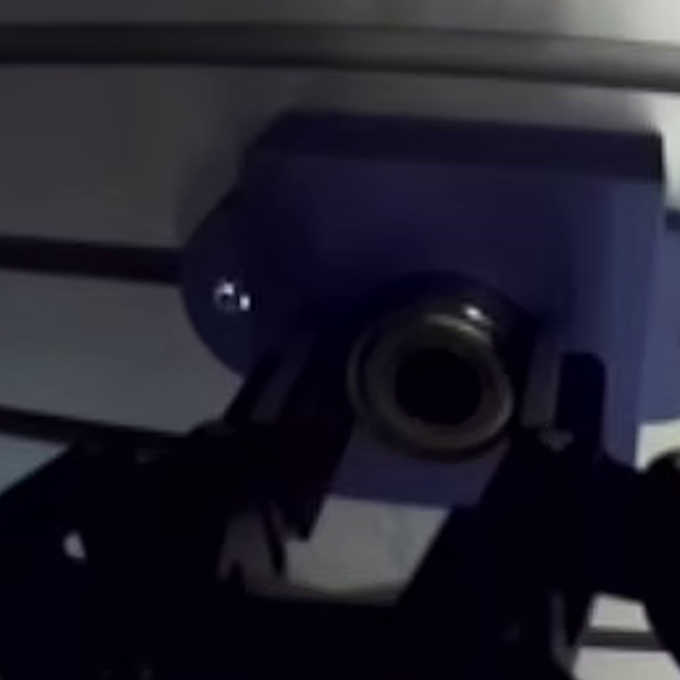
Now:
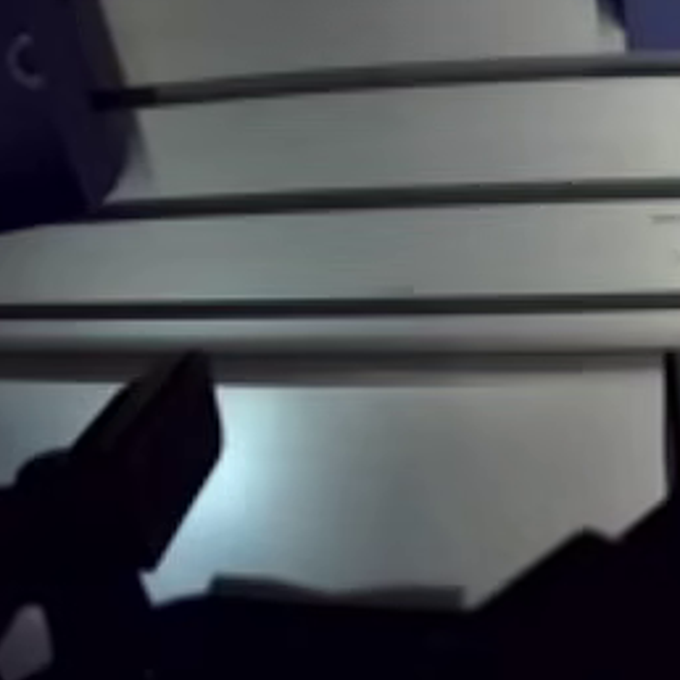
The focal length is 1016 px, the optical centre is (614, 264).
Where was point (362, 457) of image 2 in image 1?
out of view
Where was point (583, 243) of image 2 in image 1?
hidden
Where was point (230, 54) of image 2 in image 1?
out of view
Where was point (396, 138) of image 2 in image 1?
hidden
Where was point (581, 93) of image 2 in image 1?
hidden
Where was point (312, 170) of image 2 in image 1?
out of view
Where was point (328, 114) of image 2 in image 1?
out of view
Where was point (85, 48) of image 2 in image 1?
out of view
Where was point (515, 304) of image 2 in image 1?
out of view
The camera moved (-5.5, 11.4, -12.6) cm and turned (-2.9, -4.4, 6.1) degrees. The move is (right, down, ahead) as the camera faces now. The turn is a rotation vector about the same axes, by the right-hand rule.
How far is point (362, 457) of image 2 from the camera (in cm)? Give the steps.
In image 1: out of view, so can't triangulate
Depth ≈ 44.1 cm
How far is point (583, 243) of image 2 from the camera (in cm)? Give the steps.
In image 1: hidden, so can't triangulate
Depth ≈ 39.8 cm
